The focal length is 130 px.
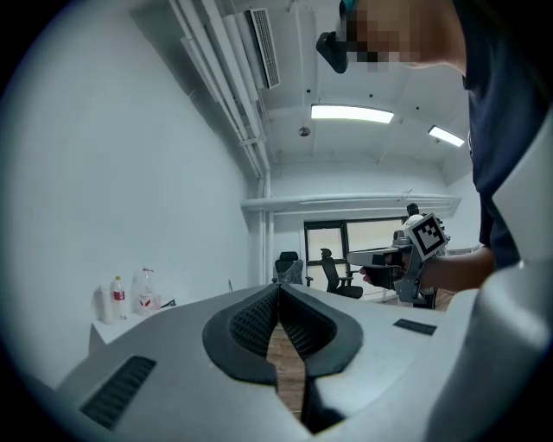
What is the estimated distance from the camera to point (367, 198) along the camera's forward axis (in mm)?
2122

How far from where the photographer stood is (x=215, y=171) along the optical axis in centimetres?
158.2

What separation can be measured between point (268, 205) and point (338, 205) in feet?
4.89

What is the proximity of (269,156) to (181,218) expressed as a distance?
98.38 inches

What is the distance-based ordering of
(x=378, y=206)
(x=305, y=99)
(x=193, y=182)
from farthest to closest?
(x=378, y=206), (x=305, y=99), (x=193, y=182)

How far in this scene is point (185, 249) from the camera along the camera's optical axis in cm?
103.1

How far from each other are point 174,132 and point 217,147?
78.2 cm

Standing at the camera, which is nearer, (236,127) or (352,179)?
(236,127)

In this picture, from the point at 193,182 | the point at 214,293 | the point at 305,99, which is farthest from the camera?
the point at 305,99

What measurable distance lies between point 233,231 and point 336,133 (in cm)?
275.5

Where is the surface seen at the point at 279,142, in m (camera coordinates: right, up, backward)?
(0.049, 1.679, -2.557)

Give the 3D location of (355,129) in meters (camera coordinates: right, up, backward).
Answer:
(1.567, 1.823, -2.063)

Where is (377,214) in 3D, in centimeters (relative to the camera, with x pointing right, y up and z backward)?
(240.1, 12.8, -268.5)

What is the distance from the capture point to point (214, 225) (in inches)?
60.36

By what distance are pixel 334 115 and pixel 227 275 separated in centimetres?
265.6

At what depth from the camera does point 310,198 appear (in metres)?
2.20

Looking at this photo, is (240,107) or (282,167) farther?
(282,167)

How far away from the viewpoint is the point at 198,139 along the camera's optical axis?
3.927ft

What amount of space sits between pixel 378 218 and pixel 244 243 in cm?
312.9

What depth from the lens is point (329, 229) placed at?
2855 millimetres

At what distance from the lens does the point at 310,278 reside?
6.371ft

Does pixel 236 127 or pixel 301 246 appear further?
pixel 301 246

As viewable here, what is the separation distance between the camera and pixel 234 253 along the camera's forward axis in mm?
1998
